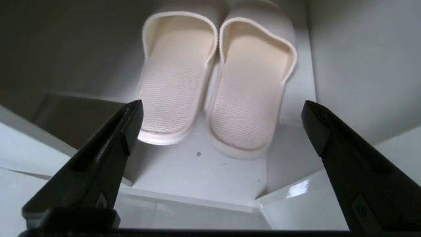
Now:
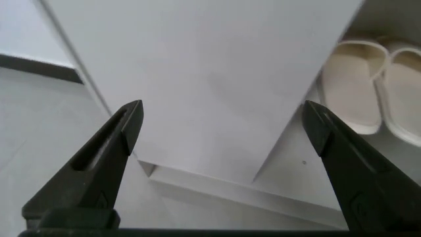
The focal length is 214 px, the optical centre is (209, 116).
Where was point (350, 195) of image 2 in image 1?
on the gripper
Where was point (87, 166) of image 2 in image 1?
on the gripper
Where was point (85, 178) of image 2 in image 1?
on the gripper
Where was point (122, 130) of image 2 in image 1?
on the gripper
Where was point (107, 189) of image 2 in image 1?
on the gripper
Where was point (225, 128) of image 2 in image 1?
out of view
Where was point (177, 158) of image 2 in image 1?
[25, 171]
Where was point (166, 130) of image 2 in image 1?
out of view
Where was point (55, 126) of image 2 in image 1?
out of view
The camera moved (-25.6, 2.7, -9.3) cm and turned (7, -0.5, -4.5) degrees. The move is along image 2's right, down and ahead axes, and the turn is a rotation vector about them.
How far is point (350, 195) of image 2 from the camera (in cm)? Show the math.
Match in image 1: it moves with the camera, so can't triangulate
Estimated depth: about 8.6 cm
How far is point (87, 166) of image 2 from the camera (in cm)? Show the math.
Match in image 1: it moves with the camera, so can't triangulate
Estimated depth: about 8.1 cm
